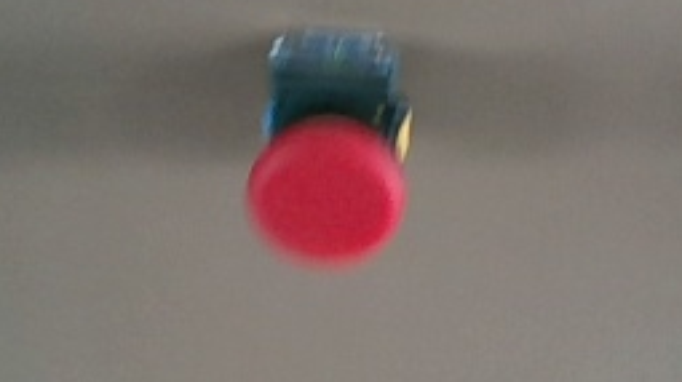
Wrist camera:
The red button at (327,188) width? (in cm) 3.8 centimetres.
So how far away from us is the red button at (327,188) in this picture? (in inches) 10.1 inches.
